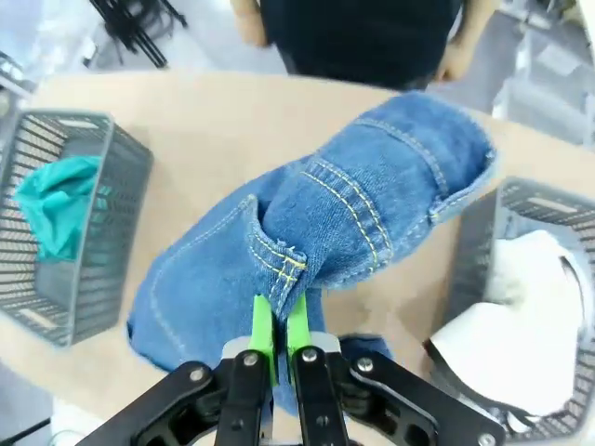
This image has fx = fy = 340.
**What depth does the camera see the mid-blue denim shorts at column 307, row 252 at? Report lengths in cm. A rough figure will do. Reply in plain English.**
That's 14 cm.

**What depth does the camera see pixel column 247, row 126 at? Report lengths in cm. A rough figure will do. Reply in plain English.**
That's 46 cm.

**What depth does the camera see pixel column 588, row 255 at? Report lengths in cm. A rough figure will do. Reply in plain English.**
That's 35 cm.

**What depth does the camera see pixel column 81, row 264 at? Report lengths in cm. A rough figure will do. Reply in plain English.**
That's 34 cm.

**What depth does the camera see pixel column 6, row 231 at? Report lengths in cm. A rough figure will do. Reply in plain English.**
That's 39 cm.

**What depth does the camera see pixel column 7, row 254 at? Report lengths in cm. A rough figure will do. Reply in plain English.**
That's 40 cm.

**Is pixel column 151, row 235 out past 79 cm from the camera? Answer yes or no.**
no

